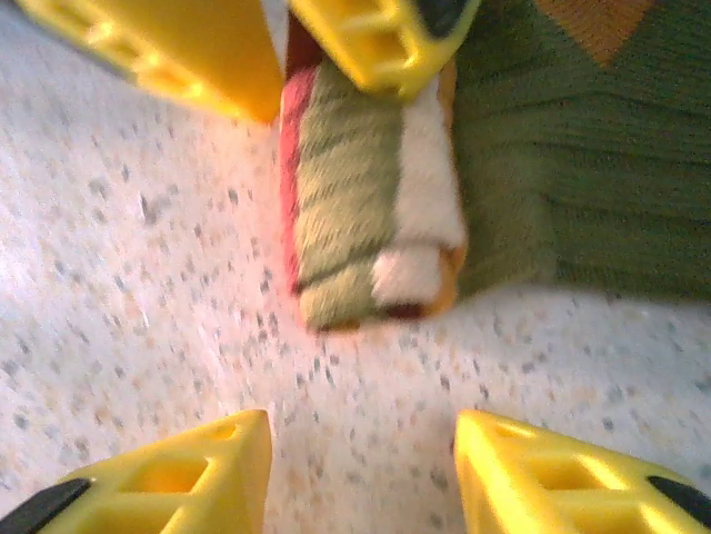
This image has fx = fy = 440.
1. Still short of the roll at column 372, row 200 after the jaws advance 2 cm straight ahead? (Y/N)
N
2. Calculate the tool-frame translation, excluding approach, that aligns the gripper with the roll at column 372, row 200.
right 0.1 cm, then up 4.9 cm
